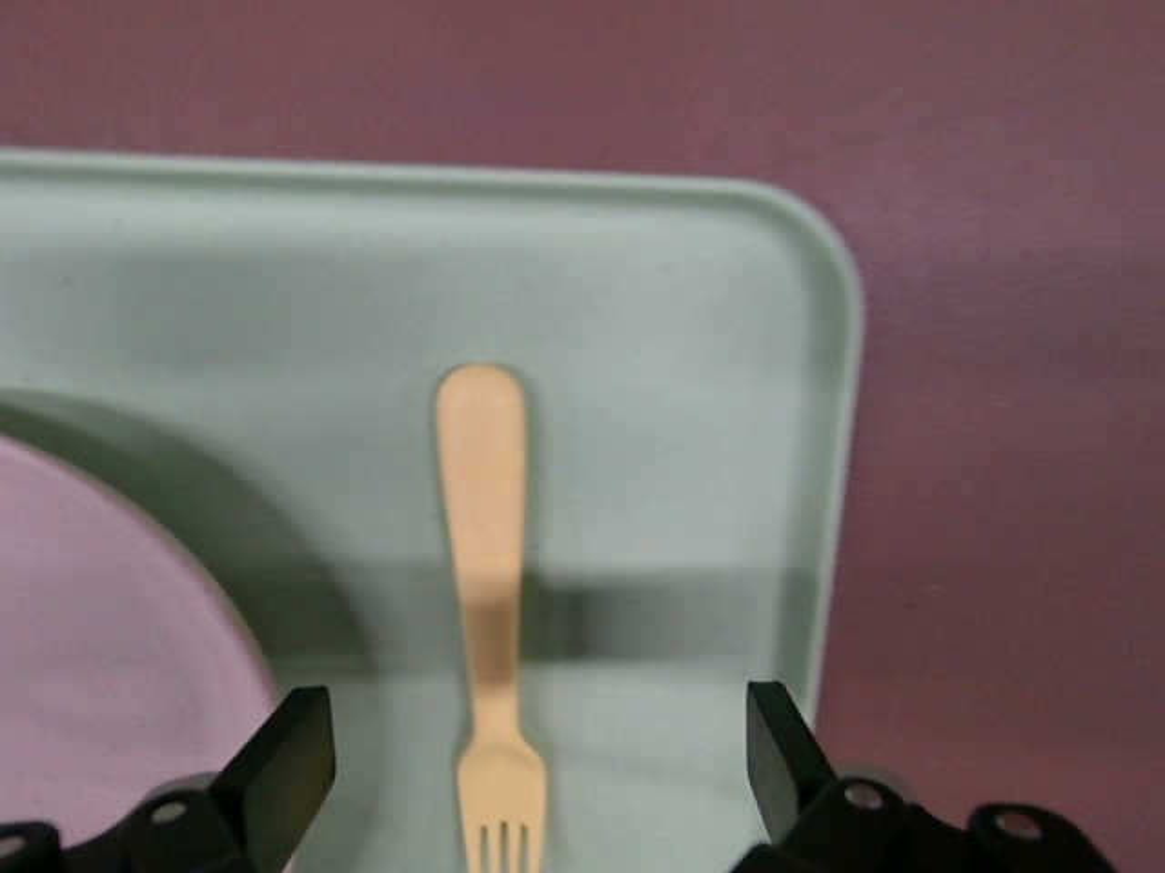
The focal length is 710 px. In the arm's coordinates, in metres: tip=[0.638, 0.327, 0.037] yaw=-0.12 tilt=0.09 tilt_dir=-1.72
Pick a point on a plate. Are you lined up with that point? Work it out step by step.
Plate: at (135, 681)
Going straight down, the gripper lands at: (547, 628)
Gap right in the image ≈ -0.114 m
Gap up in the image ≈ -0.012 m
Image right, in the arm's axes = (cos(yaw), sin(yaw)) = (cos(-0.12), sin(-0.12)) = (0.993, -0.120)
Image up, in the arm's axes = (-sin(yaw), cos(yaw)) = (0.120, 0.993)
Move = gap right · image right + gap up · image up = -0.114 · (0.993, -0.120) + (-0.012) · (0.120, 0.993) = (-0.115, 0.002) m
Goal = tip + move = (0.638, 0.327) + (-0.115, 0.002) = (0.523, 0.329) m
Length of the move = √((-0.115)² + 0.002²) = 0.115 m
Lined up (within 0.02 m)? 0.115 ≥ 0.02, so no
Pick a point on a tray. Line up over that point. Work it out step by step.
Tray: at (232, 335)
Going straight down, the gripper lands at: (547, 628)
Gap right in the image ≈ -0.076 m
Gap up in the image ≈ 0.082 m
Image right, in the arm's axes = (cos(yaw), sin(yaw)) = (cos(-0.12), sin(-0.12)) = (0.993, -0.120)
Image up, in the arm's axes = (-sin(yaw), cos(yaw)) = (0.120, 0.993)
Move = gap right · image right + gap up · image up = -0.076 · (0.993, -0.120) + 0.082 · (0.120, 0.993) = (-0.066, 0.091) m
Goal = tip + move = (0.638, 0.327) + (-0.066, 0.091) = (0.572, 0.418) m
Length of the move = √((-0.066)² + 0.091²) = 0.112 m
Lined up before moving (within 0.02 m)? 0.112 ≥ 0.02, so no
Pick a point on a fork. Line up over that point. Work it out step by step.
Fork: at (479, 399)
Going straight down, the gripper lands at: (547, 628)
Gap right in the image ≈ -0.015 m
Gap up in the image ≈ 0.066 m
Image right, in the arm's axes = (cos(yaw), sin(yaw)) = (cos(-0.12), sin(-0.12)) = (0.993, -0.120)
Image up, in the arm's axes = (-sin(yaw), cos(yaw)) = (0.120, 0.993)
Move = gap right · image right + gap up · image up = -0.015 · (0.993, -0.120) + 0.066 · (0.120, 0.993) = (-0.007, 0.067) m
Goal = tip + move = (0.638, 0.327) + (-0.007, 0.067) = (0.631, 0.394) m
Length of the move = √((-0.007)² + 0.067²) = 0.067 m
Lined up before moving (within 0.02 m)? 0.067 ≥ 0.02, so no
